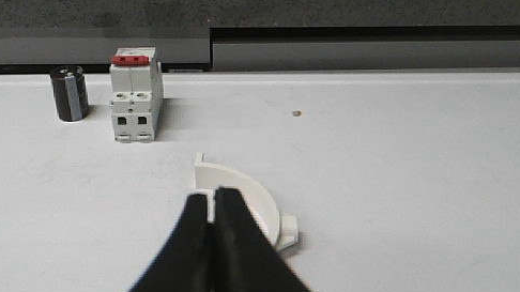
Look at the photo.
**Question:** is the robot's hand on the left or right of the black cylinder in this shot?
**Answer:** right

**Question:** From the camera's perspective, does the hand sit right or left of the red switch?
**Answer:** right

